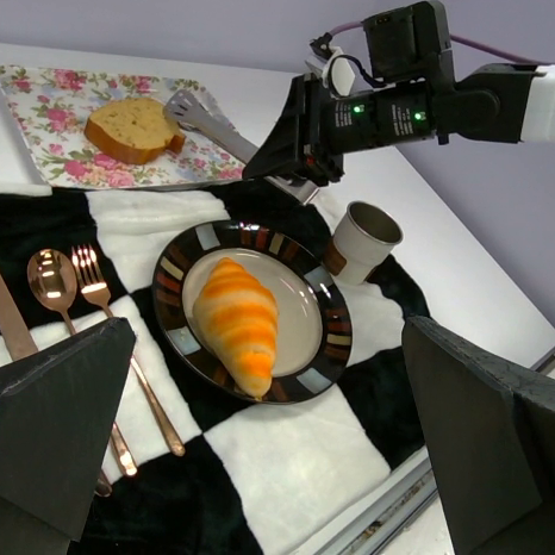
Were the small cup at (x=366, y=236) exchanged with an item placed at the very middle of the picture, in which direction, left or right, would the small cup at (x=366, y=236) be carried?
Left.

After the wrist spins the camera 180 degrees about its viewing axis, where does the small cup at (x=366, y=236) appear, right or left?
Left.

